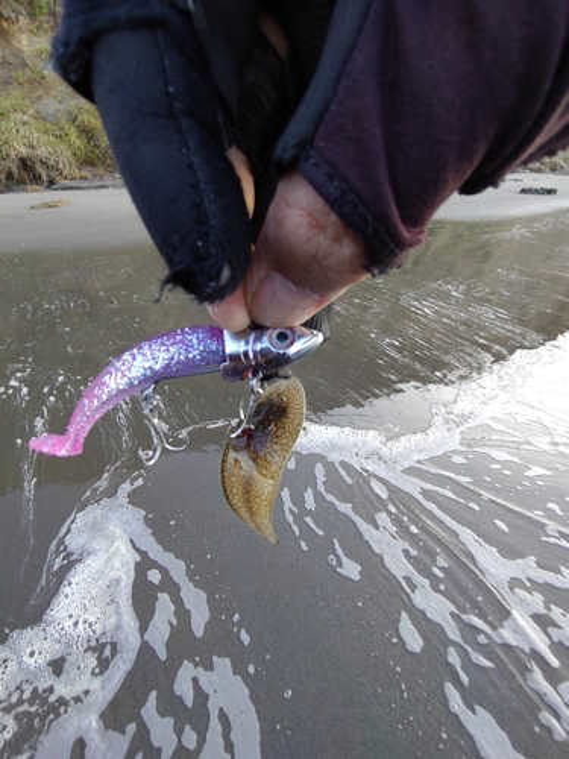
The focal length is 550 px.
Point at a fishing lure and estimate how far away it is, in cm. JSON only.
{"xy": [178, 363], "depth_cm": 18.1}
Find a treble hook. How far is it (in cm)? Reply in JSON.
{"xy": [157, 430], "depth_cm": 21.5}
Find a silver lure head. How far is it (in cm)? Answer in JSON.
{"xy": [266, 349], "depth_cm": 16.2}
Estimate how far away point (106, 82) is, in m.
0.109
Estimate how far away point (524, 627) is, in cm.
26.4
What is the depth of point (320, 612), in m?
0.264
